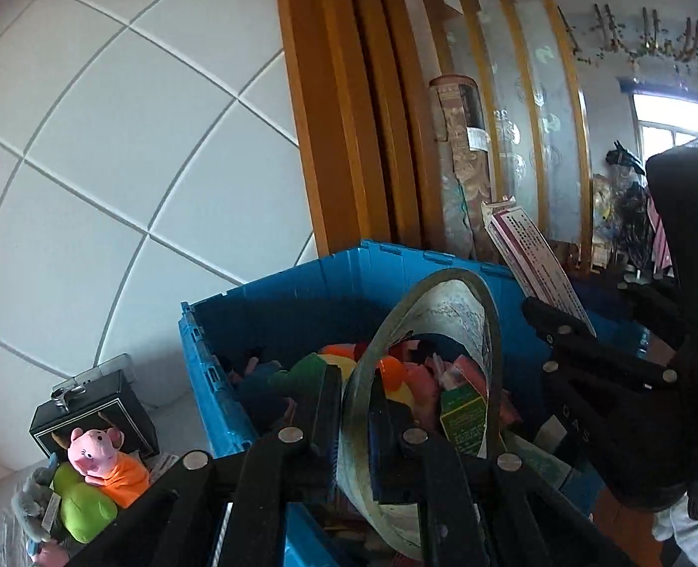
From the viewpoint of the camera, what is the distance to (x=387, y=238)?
88.5cm

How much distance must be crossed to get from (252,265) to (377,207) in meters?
0.380

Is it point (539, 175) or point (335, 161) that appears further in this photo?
point (539, 175)

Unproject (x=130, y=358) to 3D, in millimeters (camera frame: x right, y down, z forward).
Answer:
(-543, 178, 602)

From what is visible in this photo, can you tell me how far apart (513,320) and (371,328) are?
34.5 cm

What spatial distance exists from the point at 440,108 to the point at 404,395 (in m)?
1.089

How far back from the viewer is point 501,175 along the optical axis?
1208 mm

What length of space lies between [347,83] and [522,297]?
68.6 cm

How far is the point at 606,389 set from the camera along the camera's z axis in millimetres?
83

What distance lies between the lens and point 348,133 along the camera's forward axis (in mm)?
759

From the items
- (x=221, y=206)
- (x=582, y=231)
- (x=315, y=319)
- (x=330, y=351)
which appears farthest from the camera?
(x=582, y=231)

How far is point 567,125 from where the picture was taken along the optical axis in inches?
35.83

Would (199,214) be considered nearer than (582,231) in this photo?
Yes

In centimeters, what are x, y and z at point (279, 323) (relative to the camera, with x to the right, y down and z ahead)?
(-13.2, 7.6, 57.2)

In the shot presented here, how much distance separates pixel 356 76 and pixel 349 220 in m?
0.422

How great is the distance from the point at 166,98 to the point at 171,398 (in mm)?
773

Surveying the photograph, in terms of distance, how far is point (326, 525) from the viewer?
0.264m

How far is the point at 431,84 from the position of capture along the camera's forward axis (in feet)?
3.385

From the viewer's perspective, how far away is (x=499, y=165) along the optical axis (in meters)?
1.190

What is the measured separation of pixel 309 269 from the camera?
59.6 cm

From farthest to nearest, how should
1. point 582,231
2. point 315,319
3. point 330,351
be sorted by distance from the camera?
point 582,231, point 315,319, point 330,351

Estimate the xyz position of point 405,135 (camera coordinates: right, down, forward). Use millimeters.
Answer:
(174, -462, 863)

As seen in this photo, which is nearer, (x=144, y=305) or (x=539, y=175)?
(x=144, y=305)
